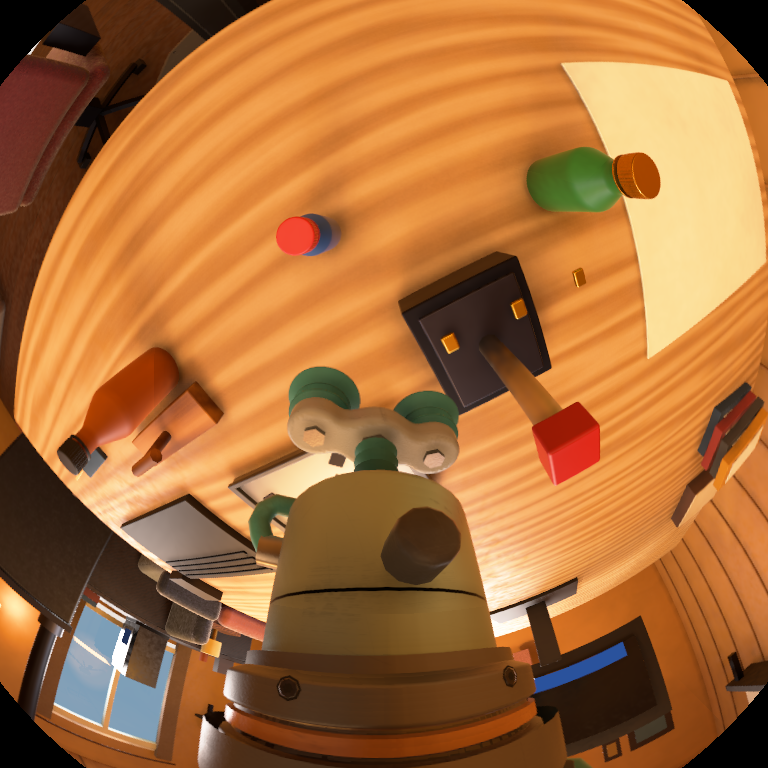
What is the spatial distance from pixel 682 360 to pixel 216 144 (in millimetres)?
699

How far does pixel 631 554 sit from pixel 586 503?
0.77 m

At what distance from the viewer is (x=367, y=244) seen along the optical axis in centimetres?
24.4

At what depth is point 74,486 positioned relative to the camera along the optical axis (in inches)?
18.05

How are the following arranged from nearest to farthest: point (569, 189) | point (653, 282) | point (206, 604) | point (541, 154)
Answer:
1. point (569, 189)
2. point (541, 154)
3. point (653, 282)
4. point (206, 604)

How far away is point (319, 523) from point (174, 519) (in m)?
0.61

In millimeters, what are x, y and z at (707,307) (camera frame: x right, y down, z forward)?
(530, -125, 254)

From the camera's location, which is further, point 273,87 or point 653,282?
point 653,282

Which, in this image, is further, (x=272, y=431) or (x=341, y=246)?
(x=272, y=431)

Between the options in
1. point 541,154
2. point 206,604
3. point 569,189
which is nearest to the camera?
point 569,189

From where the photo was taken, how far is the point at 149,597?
1.60m

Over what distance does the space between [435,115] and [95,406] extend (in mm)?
411

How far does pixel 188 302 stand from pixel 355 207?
201 millimetres

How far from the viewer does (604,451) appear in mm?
391

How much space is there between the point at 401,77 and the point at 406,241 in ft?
0.56

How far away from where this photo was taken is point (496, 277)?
0.709 ft

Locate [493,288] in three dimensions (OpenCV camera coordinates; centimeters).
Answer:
(8.8, -7.7, 21.7)

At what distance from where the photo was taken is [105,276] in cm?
23.0

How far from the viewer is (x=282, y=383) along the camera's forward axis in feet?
1.03

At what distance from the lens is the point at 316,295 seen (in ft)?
0.87

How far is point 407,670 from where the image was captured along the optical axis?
0.03 meters

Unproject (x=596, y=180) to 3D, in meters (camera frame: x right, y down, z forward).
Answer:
(0.149, -0.143, 0.131)

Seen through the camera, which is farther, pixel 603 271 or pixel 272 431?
pixel 272 431
